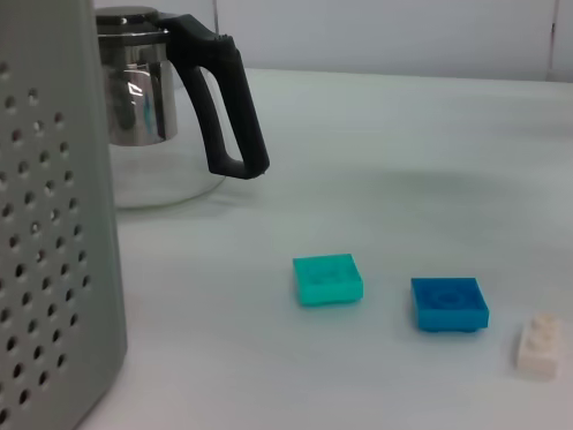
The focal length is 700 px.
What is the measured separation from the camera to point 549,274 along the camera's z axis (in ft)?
1.222

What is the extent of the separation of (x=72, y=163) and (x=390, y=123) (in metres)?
0.429

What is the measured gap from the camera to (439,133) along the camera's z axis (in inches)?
23.70

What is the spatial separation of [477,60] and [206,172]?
1.382 feet

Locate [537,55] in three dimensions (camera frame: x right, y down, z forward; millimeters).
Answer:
(276, -175, 767)

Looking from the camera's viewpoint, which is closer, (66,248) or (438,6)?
(66,248)

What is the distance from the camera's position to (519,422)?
0.881 feet

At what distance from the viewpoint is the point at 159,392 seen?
11.55 inches

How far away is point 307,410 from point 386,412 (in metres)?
0.031

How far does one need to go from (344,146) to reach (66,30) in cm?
36.8

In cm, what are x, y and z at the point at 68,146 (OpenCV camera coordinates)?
(-7.3, -2.3, 23.9)

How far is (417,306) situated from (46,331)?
0.541 feet

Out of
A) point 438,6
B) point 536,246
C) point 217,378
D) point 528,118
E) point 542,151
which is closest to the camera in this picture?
point 217,378

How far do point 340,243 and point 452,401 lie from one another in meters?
0.149

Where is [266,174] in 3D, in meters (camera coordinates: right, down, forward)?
(-0.015, -0.030, 0.524)

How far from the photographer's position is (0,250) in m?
0.214

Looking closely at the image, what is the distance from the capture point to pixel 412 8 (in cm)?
78.8

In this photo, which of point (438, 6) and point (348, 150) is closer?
point (348, 150)

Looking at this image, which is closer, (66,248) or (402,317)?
(66,248)

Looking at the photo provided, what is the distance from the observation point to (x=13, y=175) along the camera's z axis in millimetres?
215

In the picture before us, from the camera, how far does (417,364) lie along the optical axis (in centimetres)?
30.4

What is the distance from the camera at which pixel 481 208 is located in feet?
1.494

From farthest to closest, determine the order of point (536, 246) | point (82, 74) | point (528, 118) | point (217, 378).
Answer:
1. point (528, 118)
2. point (536, 246)
3. point (217, 378)
4. point (82, 74)
